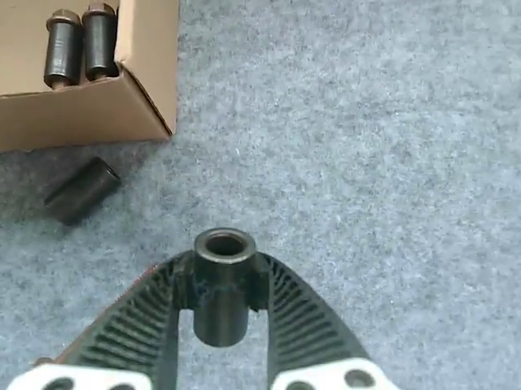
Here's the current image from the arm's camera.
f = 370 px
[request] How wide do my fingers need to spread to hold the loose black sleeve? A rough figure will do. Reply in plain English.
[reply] It's about 2 cm across.
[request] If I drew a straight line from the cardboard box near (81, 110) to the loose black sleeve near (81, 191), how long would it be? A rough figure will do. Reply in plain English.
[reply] roughly 4 cm
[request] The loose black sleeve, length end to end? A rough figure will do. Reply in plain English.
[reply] I'd say 4 cm.
